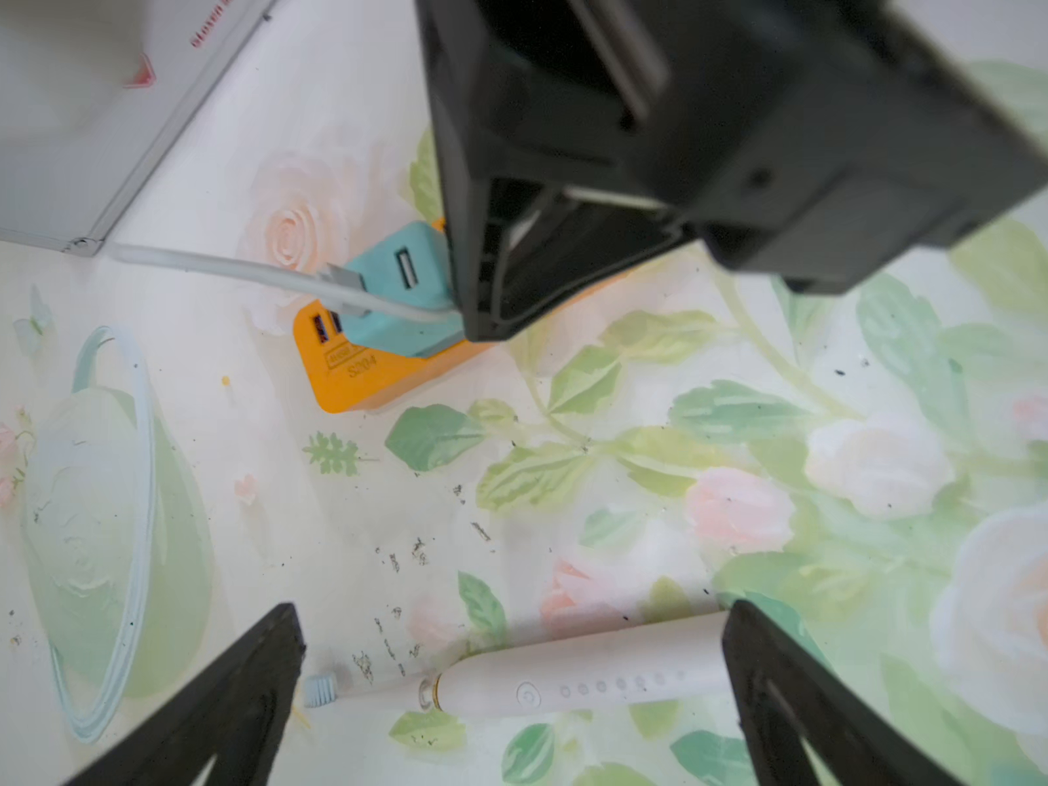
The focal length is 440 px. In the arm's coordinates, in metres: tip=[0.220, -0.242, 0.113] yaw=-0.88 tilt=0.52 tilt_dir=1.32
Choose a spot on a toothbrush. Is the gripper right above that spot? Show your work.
Toothbrush: at (582, 684)
Spot straight below the gripper: (597, 488)
Offset right in the picture ≈ -0.002 m
Offset up in the picture ≈ -0.071 m
Picture right, in the arm's axes = (cos(yaw), sin(yaw)) = (cos(-0.88), sin(-0.88)) = (0.637, -0.771)
Picture up, in the arm's axes = (-sin(yaw), cos(yaw)) = (0.771, 0.637)
Move = offset right × picture right + offset up × picture up = -0.002 × (0.637, -0.771) + (-0.071) × (0.771, 0.637) = (-0.056, -0.044) m
Goal = tip + move = (0.220, -0.242) + (-0.056, -0.044) = (0.164, -0.286) m
Distance to move = √((-0.056)² + (-0.044)²) = 0.071 m
Lined up (within 0.02 m)? 0.071 ≥ 0.02, so no
